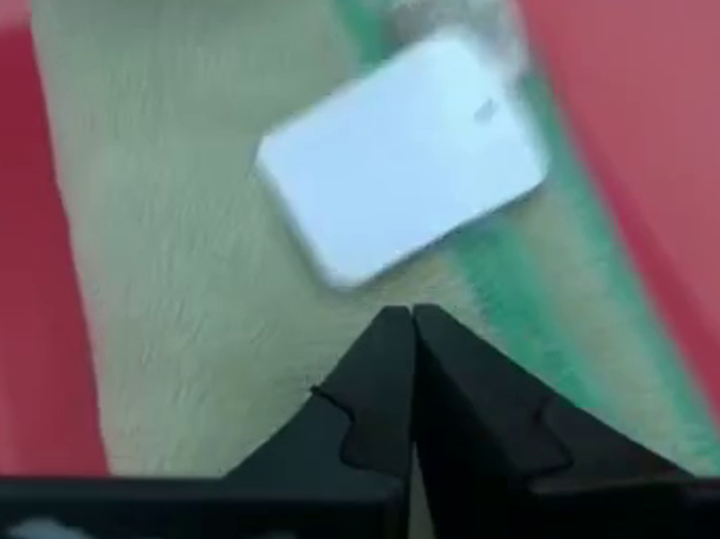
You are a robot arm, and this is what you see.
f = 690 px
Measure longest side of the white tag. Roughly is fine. I'd put the white tag at 5 cm.
